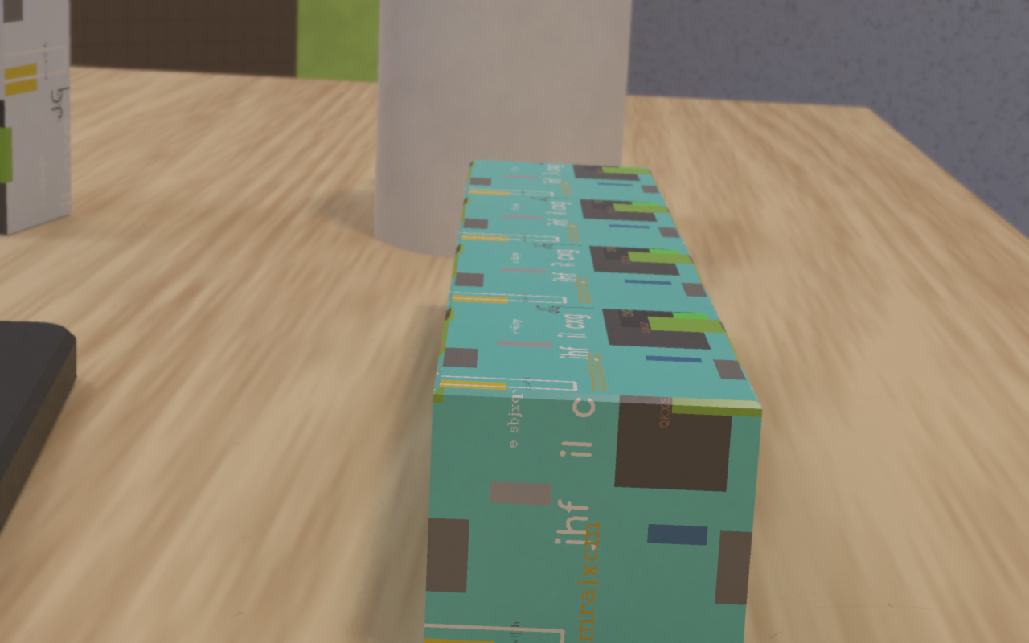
[INFO] the box at (585,423) depth (from camera): 24.0 centimetres
[INFO] direct distance the mug at (489,100)–the box at (585,423): 28.1 centimetres
[INFO] nearest pick (the point at (502,194), the mug at (489,100)): The point at (502,194)
